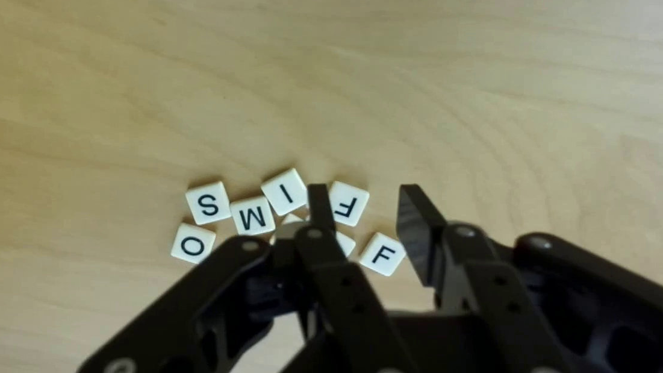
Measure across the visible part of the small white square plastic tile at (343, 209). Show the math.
Physical size ≈ 1.9 cm
Opposite edges: (339, 222), (352, 186)
Size in pixels = √((352 − 339)² + (222 − 186)²) = 38 px
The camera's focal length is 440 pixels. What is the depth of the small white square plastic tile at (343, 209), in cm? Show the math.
Depth = focal length × physical size / size in pixels = 440 × 1.9 / 38 = 22.0 cm
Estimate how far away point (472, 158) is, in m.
0.210
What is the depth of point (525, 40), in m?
0.191
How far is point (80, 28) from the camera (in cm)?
18.9
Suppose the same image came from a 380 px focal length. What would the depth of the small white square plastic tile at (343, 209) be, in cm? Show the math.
Depth = focal length × physical size / size in pixels = 380 × 1.9 / 38 = 19.0 cm
